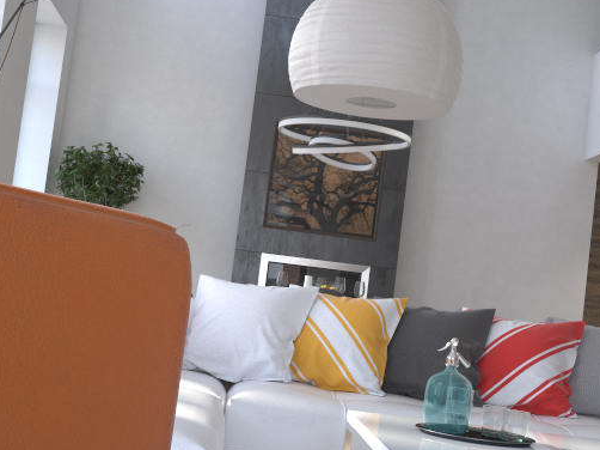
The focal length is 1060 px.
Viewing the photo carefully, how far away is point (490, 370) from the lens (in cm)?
435

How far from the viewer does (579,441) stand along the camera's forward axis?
316cm

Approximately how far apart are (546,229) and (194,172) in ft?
11.3

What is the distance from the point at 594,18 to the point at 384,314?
6.95m

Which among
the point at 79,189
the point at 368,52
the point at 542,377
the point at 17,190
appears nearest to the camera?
the point at 17,190

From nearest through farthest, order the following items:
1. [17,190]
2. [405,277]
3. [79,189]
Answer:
[17,190]
[79,189]
[405,277]

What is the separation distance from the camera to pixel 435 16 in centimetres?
344

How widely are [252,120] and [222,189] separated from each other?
744 mm

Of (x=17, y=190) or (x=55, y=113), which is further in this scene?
(x=55, y=113)

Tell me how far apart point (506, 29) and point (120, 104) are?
381 centimetres

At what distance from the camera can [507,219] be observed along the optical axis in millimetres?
10203

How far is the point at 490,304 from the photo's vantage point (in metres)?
10.1

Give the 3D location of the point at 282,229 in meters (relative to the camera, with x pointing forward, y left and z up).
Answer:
(9.73, 0.16, -0.04)

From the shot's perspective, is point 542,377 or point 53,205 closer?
point 53,205

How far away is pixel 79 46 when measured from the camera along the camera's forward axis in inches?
397

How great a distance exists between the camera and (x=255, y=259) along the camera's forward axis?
9.71 metres

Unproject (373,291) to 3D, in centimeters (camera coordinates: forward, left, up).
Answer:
(975, -68, -61)

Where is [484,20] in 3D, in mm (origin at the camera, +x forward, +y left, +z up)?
(10336, -1805, 1991)

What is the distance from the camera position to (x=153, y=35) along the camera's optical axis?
1013 cm

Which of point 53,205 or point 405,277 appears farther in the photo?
point 405,277

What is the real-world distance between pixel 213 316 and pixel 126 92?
610 cm

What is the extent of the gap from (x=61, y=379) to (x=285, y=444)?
295cm

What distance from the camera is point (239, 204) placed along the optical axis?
10068mm
